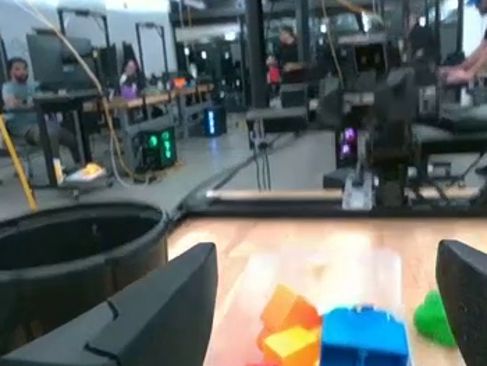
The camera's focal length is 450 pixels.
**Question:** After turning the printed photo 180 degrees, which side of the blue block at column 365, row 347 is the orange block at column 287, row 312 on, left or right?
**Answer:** Right.

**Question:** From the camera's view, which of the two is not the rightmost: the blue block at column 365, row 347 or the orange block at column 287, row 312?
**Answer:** The orange block.

